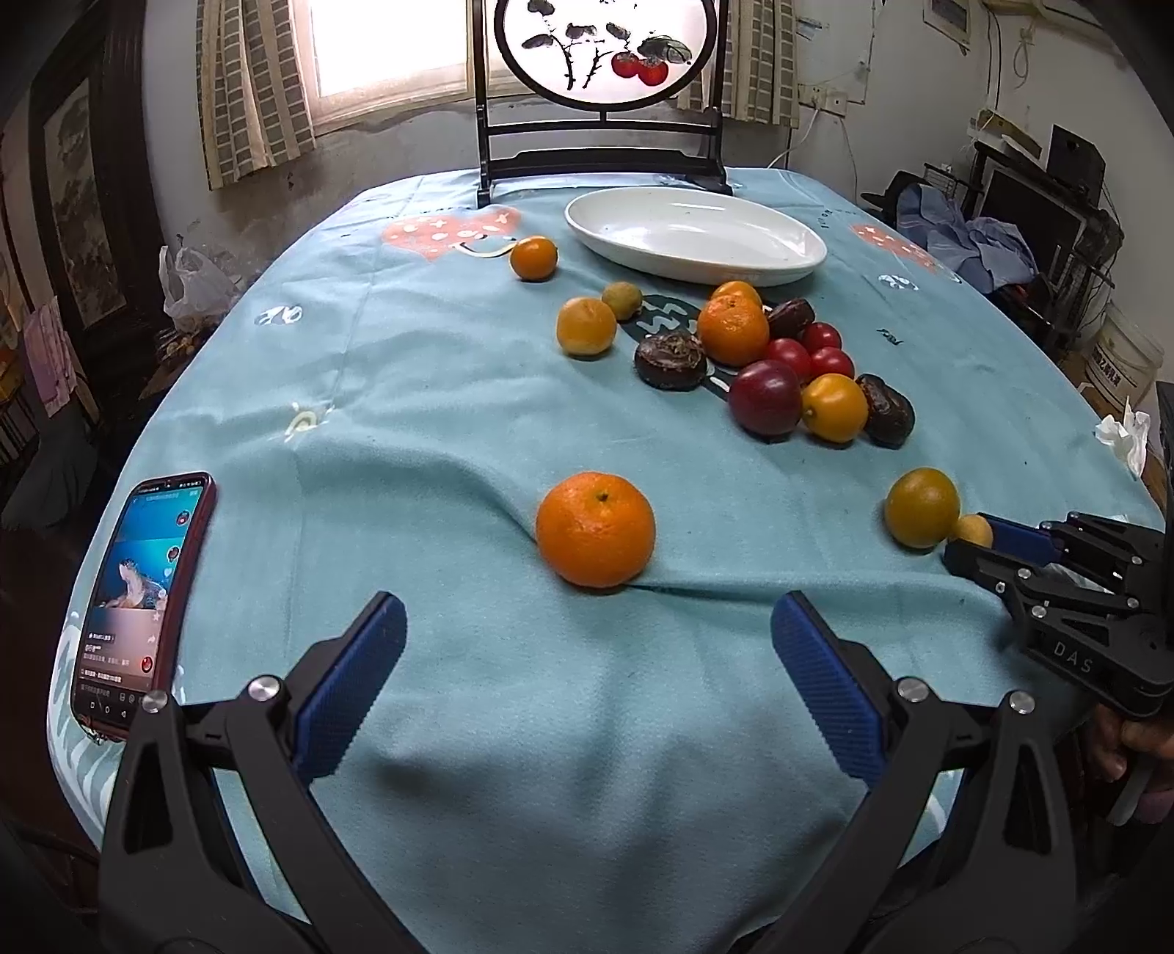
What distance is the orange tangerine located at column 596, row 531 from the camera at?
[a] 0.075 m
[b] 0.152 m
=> b
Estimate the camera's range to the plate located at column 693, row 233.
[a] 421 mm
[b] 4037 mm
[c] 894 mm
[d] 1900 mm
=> a
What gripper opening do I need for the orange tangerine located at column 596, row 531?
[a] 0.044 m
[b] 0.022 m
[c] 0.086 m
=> a
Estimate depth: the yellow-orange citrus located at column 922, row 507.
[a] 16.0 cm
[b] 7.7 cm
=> a
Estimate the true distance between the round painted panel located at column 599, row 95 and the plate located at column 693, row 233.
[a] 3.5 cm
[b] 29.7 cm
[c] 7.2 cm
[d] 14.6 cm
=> b
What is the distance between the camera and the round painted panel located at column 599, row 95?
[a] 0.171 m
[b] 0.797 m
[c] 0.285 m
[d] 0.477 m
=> d
